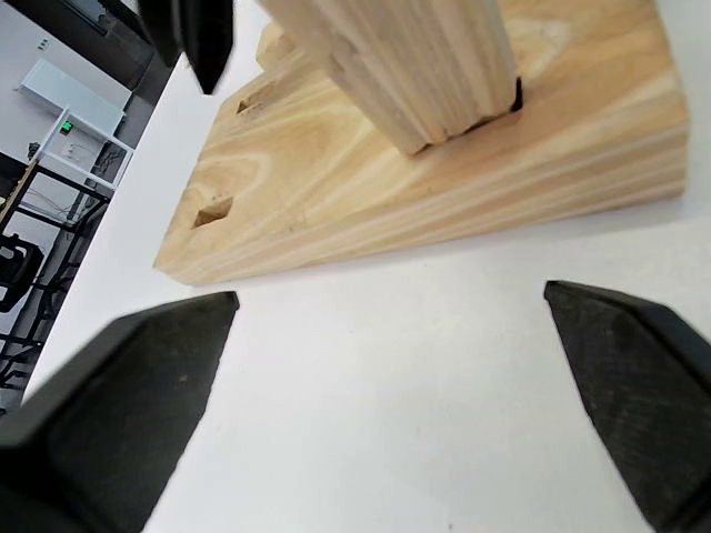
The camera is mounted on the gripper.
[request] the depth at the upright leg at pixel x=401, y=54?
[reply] 9.0 cm
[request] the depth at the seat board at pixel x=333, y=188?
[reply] 14.8 cm
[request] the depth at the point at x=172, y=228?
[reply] 23.5 cm
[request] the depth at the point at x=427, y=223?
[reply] 13.3 cm
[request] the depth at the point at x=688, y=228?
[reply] 9.8 cm
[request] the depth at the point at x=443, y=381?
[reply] 12.1 cm
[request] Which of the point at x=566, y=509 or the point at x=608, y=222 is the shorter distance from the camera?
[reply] the point at x=566, y=509
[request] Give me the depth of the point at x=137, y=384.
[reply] 6.0 cm
